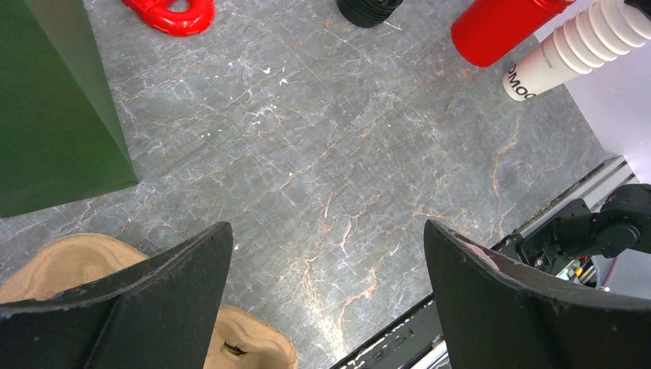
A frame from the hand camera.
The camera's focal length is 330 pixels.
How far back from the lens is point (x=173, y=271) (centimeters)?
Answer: 9.2 centimeters
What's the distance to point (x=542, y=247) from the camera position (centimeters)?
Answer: 50.8 centimeters
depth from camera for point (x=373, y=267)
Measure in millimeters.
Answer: 407 millimeters
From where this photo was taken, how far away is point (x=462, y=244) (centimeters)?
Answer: 11.0 centimeters
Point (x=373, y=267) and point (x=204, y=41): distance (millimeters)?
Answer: 349 millimeters
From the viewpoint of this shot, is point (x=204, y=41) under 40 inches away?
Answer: yes
